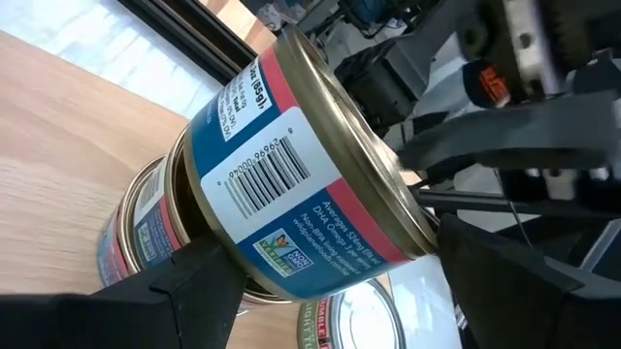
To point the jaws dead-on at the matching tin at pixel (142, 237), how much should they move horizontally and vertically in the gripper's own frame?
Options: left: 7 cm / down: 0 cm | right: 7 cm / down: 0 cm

left: 7 cm / down: 0 cm

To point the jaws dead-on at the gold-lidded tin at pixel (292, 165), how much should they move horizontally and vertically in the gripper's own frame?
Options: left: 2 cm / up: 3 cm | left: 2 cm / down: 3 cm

left: 2 cm / up: 3 cm

